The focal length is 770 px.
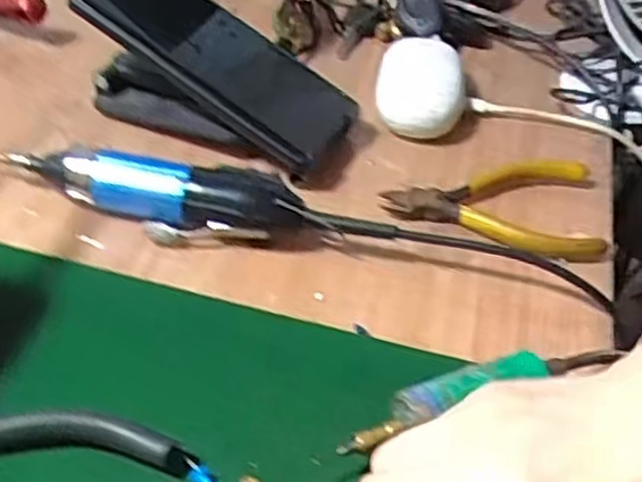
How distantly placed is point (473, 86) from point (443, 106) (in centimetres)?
7.9

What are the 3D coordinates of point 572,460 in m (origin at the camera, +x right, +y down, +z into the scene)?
(0.074, 0.065, 0.224)

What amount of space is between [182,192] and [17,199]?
0.10 metres

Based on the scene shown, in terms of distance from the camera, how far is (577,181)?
1.527 ft

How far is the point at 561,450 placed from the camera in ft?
0.75

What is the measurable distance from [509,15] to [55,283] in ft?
1.49

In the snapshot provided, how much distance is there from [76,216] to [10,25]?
0.21 metres

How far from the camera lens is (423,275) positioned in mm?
402

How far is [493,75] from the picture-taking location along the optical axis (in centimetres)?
56.8

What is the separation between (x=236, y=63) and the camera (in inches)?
18.98

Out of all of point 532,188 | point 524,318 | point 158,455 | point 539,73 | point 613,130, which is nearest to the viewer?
point 158,455

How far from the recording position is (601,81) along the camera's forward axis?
537 mm

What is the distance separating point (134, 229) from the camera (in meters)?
0.42

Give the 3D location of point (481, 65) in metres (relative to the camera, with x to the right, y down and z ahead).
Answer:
(0.119, -0.130, 0.574)

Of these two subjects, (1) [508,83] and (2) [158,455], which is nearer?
(2) [158,455]

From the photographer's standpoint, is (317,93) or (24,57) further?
(24,57)

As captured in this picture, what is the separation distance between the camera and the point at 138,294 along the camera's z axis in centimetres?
37.9

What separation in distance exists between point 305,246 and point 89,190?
0.384ft

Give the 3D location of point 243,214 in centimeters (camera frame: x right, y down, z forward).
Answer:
(-3.9, -1.4, 39.7)

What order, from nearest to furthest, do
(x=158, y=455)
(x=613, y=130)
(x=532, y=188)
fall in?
(x=158, y=455), (x=532, y=188), (x=613, y=130)

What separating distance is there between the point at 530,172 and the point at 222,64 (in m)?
0.20

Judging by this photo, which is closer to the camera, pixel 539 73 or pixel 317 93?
pixel 317 93

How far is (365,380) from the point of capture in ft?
1.12
